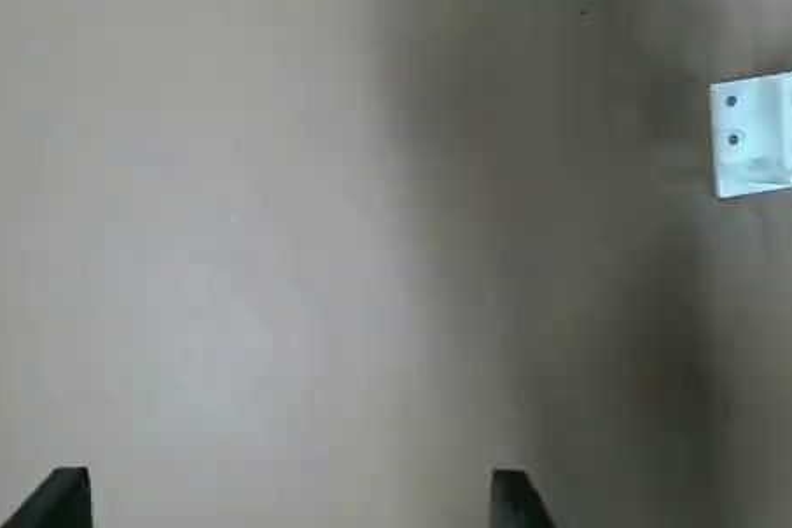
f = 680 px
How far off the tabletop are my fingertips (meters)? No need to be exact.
0.46 meters

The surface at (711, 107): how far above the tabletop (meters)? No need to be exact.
0.00 meters

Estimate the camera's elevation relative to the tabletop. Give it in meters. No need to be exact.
0.60 meters

